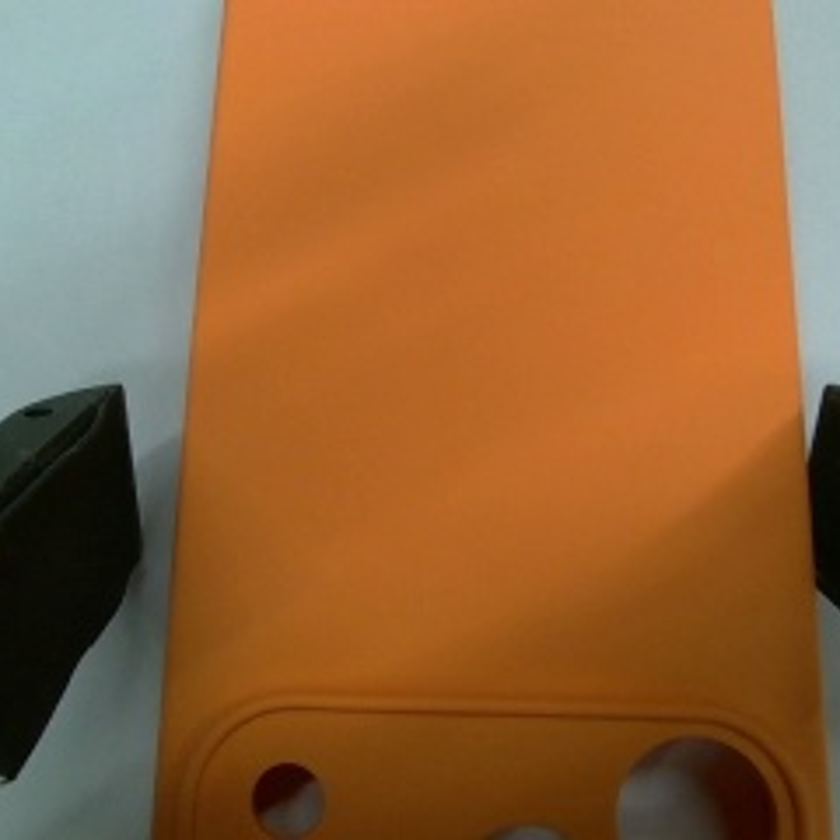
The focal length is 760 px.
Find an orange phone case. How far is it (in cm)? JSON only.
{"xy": [491, 390], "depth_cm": 8.5}
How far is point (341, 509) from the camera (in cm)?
8.3
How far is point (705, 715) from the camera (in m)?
0.076
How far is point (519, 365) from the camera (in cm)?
8.6
